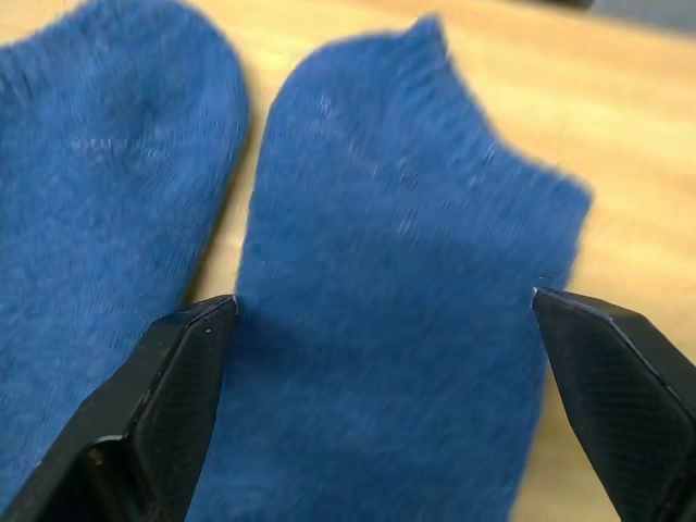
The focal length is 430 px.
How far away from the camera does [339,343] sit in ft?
0.328

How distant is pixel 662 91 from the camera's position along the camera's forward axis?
13.4cm

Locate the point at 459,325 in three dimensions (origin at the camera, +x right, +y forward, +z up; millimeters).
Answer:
(27, 103, -17)

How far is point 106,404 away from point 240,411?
0.040m

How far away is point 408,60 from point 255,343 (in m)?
0.091

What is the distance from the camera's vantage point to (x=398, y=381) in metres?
0.099

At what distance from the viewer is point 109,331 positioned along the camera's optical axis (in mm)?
95

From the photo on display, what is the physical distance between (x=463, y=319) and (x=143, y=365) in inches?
2.80

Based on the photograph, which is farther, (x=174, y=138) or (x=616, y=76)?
(x=616, y=76)

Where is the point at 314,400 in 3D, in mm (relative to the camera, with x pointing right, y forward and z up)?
(-8, 97, -33)

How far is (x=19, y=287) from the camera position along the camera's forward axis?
9.7 centimetres

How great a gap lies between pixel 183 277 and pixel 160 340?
0.033m

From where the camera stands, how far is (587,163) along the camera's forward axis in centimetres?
12.3

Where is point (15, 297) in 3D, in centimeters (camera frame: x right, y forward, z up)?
(-7.6, 9.6, -0.9)

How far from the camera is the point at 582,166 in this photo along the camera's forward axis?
122mm

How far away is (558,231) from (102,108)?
124mm

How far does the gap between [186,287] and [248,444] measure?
3.9cm

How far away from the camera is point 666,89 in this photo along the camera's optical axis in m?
0.135

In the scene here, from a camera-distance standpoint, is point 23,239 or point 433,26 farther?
point 433,26

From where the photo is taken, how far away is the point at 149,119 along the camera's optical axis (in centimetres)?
11.2

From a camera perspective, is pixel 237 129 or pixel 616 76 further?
pixel 616 76
